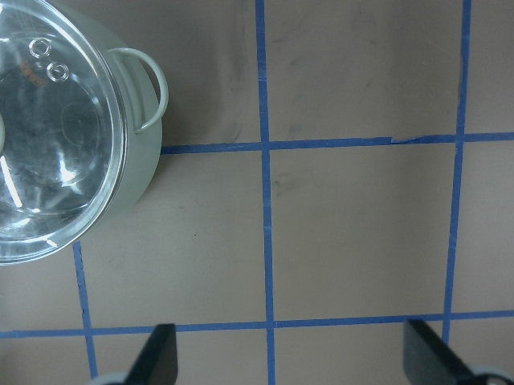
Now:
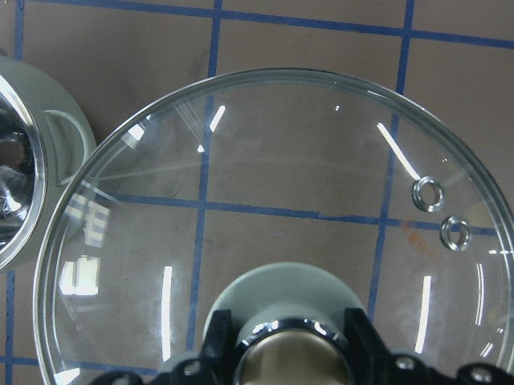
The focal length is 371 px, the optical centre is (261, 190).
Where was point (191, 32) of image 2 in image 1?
out of view
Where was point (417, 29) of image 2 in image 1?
out of view
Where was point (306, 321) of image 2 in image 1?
out of view
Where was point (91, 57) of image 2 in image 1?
out of view
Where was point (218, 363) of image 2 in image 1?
on the gripper
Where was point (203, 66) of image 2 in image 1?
out of view
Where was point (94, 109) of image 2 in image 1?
hidden
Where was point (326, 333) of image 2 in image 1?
out of view
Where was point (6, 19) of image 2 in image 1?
out of view
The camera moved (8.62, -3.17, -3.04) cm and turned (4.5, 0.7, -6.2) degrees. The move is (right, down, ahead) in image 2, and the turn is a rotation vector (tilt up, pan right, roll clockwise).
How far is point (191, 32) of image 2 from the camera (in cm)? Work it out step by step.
Match in image 1: out of view, so can't triangulate
Depth by eye ≈ 45.3 cm
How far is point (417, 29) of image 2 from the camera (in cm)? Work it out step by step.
Match in image 1: out of view, so can't triangulate
Depth by eye ≈ 45.4 cm
